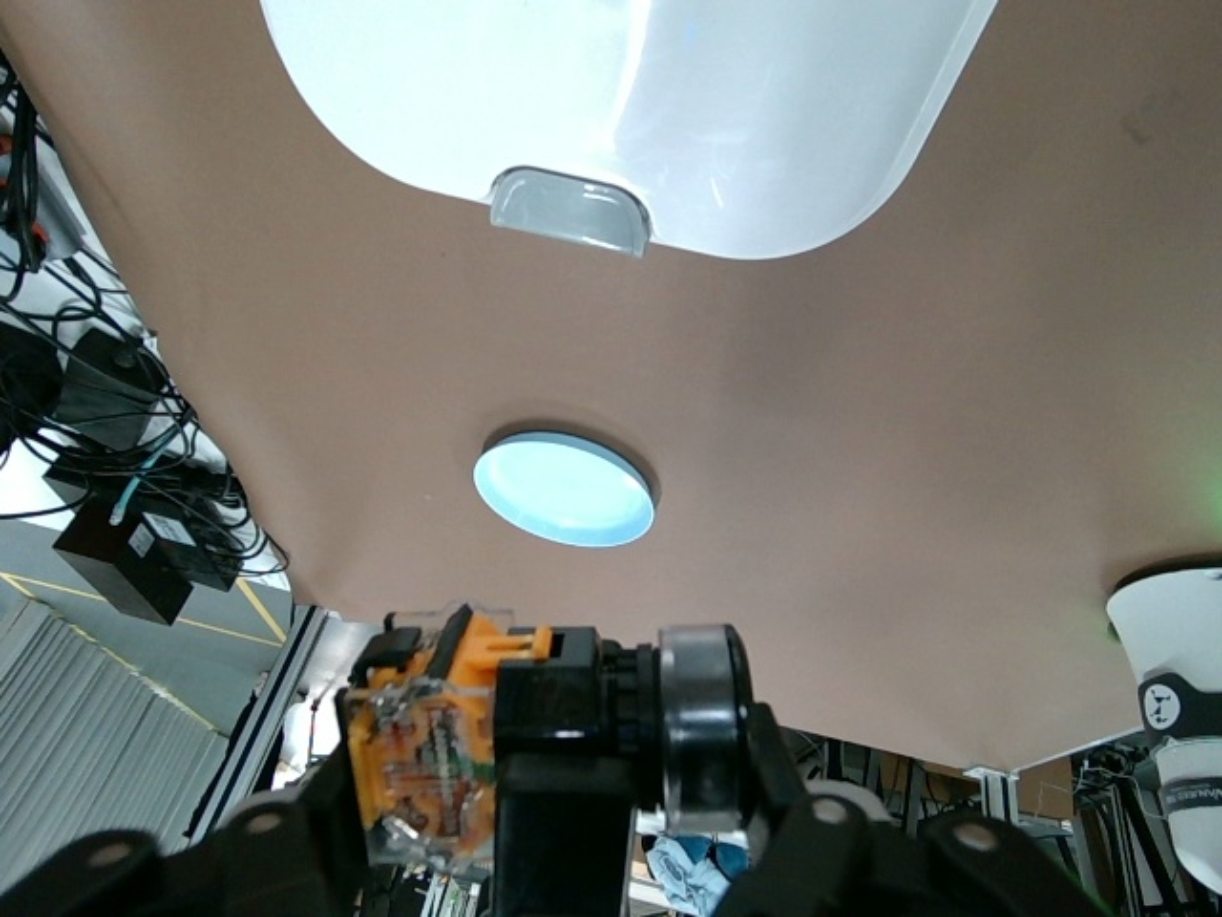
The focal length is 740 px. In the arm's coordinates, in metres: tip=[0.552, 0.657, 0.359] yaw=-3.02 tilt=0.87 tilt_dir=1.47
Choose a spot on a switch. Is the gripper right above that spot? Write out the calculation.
Switch: at (430, 734)
Where the gripper would land: (710, 186)
Error right in the picture ≈ -0.016 m
Error up in the picture ≈ 0.043 m, after correcting for the viewing angle (in raw pixels, the point is below the landing spot)
Picture right, in the arm's axes = (cos(yaw), sin(yaw)) = (cos(-3.02), sin(-3.02)) = (-0.993, -0.121)
Picture up, in the arm's axes = (-sin(yaw), cos(yaw)) = (0.121, -0.993)
Move = error right · picture right + error up · picture up = -0.016 · (-0.993, -0.121) + 0.043 · (0.121, -0.993) = (0.021, -0.041) m
Target = tip + move = (0.552, 0.657) + (0.021, -0.041) = (0.573, 0.616) m
Length of the move = √(0.021² + (-0.041)²) = 0.046 m
Lined up (within 0.02 m)? 0.046 ≥ 0.02, so no
